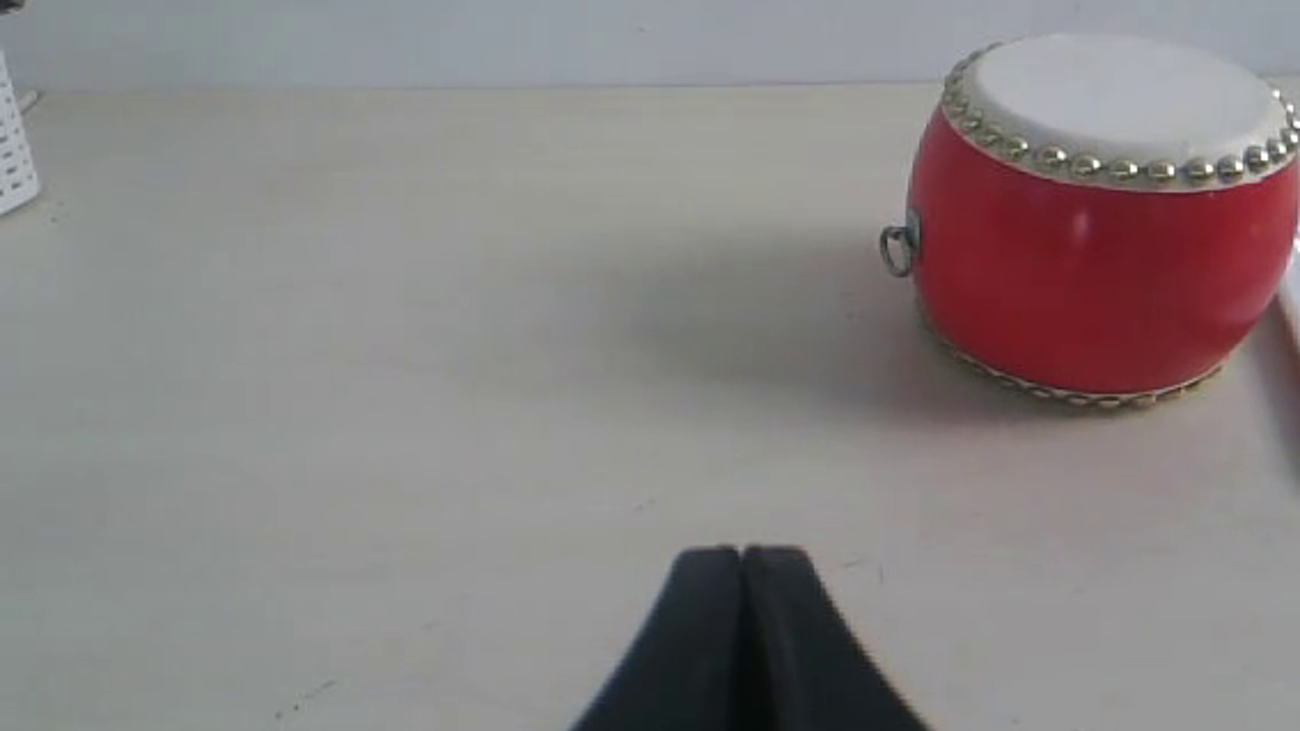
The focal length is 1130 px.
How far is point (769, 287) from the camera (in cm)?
48.3
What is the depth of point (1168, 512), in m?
0.375
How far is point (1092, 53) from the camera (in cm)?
42.4
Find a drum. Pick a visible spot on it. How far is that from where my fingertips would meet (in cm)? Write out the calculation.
Where the fingertips would meet: pixel (743, 631), depth ≈ 12.0 cm
Drum: pixel (1092, 244), depth ≈ 37.4 cm
Forward = object depth − fingertip depth = 37.4 − 12.0 = 25.4 cm
Right of the fingertips ≈ 11.9 cm
Down from the fingertips ≈ -6.0 cm
Total distance = √(forward² + right² + down²) = √(25.4² + 11.9² + (-6.0)²) = 28.7 cm
